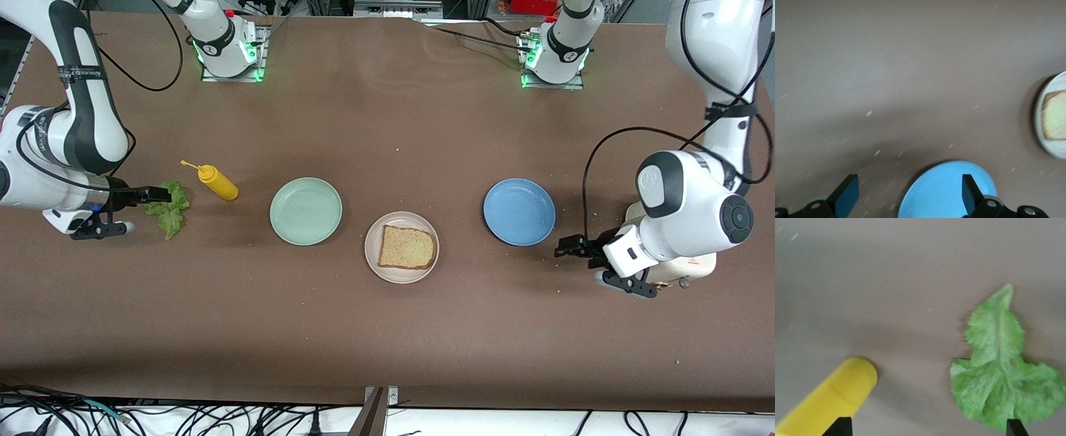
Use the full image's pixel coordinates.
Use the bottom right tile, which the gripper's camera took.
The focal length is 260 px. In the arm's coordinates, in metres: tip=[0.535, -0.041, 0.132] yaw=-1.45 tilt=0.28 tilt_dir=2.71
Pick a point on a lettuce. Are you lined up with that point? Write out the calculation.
Lettuce: at (1005, 369)
Going straight down, the gripper lands at: (955, 340)
Error right in the picture ≈ 0.055 m
Error up in the picture ≈ -0.023 m
Picture right, in the arm's axes = (cos(yaw), sin(yaw)) = (cos(-1.45), sin(-1.45)) = (0.121, -0.993)
Picture up, in the arm's axes = (-sin(yaw), cos(yaw)) = (0.993, 0.121)
Move = error right × picture right + error up × picture up = 0.055 × (0.121, -0.993) + (-0.023) × (0.993, 0.121) = (-0.016, -0.057) m
Target = tip + move = (0.535, -0.041) + (-0.016, -0.057) = (0.519, -0.098) m
Distance to move = √((-0.016)² + (-0.057)²) = 0.059 m
Lined up (within 0.02 m)? 0.059 ≥ 0.02, so no
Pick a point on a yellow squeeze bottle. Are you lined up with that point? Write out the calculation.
Yellow squeeze bottle: at (819, 413)
Going straight down, the gripper lands at: (955, 340)
Error right in the picture ≈ -0.104 m
Error up in the picture ≈ -0.030 m
Picture right, in the arm's axes = (cos(yaw), sin(yaw)) = (cos(-1.45), sin(-1.45)) = (0.121, -0.993)
Picture up, in the arm's axes = (-sin(yaw), cos(yaw)) = (0.993, 0.121)
Move = error right × picture right + error up × picture up = -0.104 × (0.121, -0.993) + (-0.030) × (0.993, 0.121) = (-0.042, 0.100) m
Target = tip + move = (0.535, -0.041) + (-0.042, 0.100) = (0.493, 0.059) m
Distance to move = √((-0.042)² + 0.100²) = 0.108 m
Lined up (within 0.02 m)? 0.108 ≥ 0.02, so no
